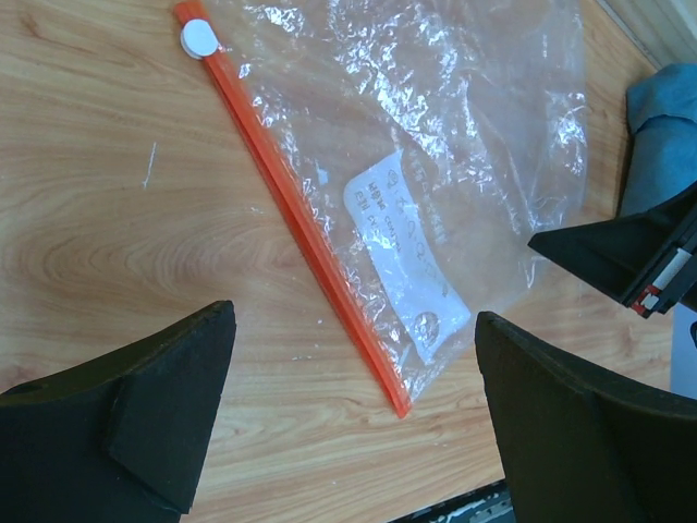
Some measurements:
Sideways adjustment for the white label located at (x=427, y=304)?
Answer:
51 millimeters right, approximately.
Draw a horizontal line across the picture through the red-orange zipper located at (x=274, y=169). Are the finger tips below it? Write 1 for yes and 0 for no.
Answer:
1.
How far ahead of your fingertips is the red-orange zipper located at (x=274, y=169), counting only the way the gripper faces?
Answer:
About 104 millimeters along the axis.
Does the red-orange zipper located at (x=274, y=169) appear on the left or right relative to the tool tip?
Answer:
Left!
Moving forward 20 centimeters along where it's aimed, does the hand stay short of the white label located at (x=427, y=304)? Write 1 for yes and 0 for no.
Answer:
0
